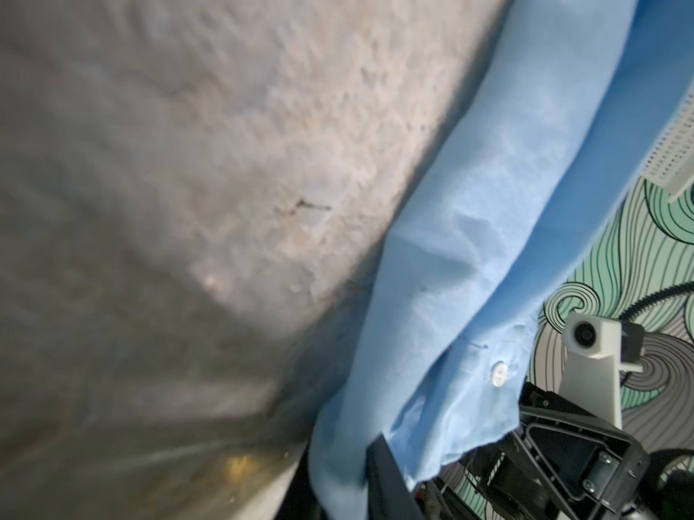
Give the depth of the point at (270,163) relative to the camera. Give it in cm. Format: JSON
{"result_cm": 4.0}

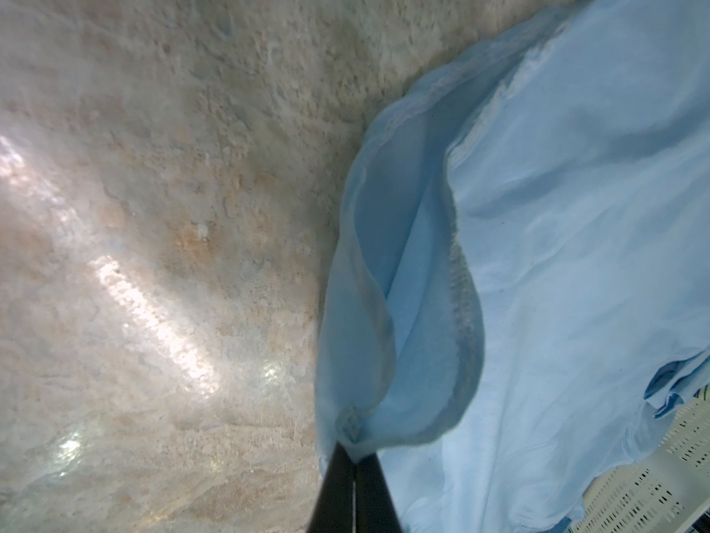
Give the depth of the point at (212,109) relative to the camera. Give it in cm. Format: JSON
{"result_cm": 8.4}

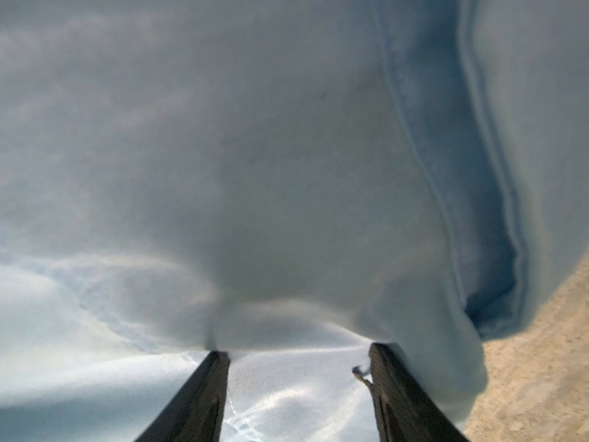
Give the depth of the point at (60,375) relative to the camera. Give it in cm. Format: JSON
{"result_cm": 9.1}

